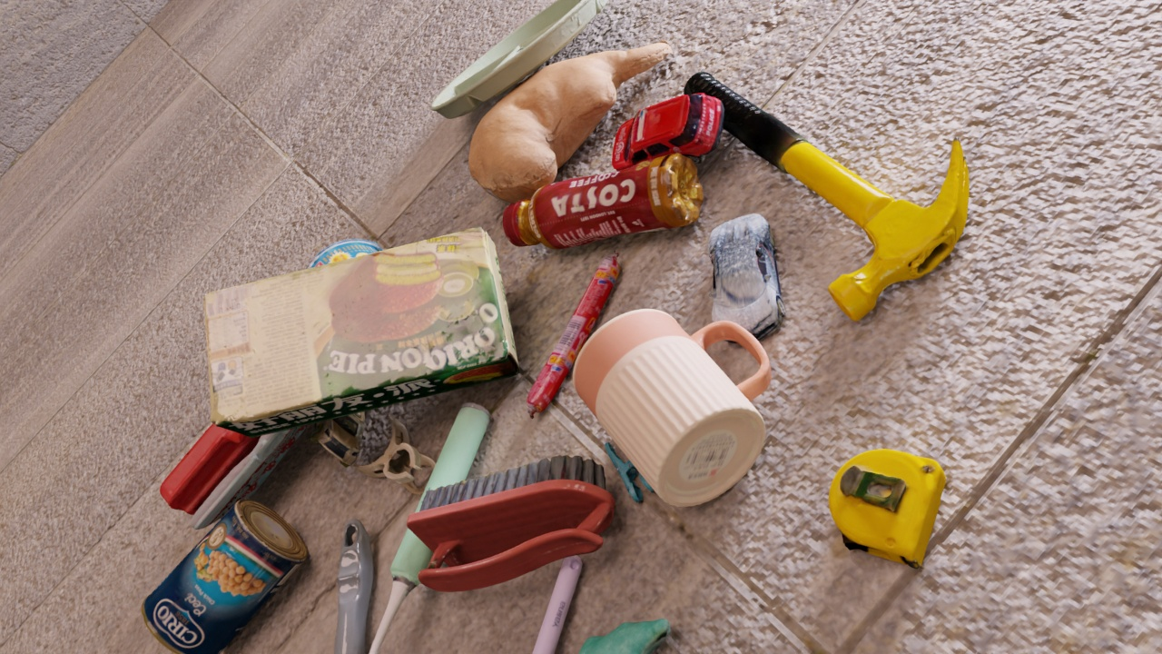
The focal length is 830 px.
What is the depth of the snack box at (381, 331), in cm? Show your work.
Opposite edges: (208, 373), (507, 299)
Actual span parallel to the image plane ≈ 24.9 cm
Apparent span = sqrt((507 - 208)^2 + (373 - 299)^2) = 308 px
Distance from the camera = focal length * actual span / apparent span = 830 * 24.9 / 308 = 67.1 cm
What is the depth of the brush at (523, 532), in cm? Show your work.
Opposite edges: (426, 545), (613, 495)
Actual span parallel to the image plane ≈ 12.9 cm
Apparent span = sqrt((613 - 426)^2 + (545 - 495)^2) = 194 px
Distance from the camera = focal length * actual span / apparent span = 830 * 12.9 / 194 = 55.2 cm
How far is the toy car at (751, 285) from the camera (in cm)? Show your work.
Opposite edges: (753, 214), (760, 340)
Actual span parallel to the image plane ≈ 9.0 cm
Apparent span = sqrt((760 - 753)^2 + (340 - 214)^2) = 126 px
Distance from the camera = focal length * actual span / apparent span = 830 * 9.0 / 126 = 59.3 cm
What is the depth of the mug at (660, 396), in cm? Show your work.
Opposite edges: (572, 377), (771, 377)
Actual span parallel to the image plane ≈ 12.7 cm
Apparent span = 771 - 572 = 199 px
Distance from the camera = focal length * actual span / apparent span = 830 * 12.7 / 199 = 53.0 cm
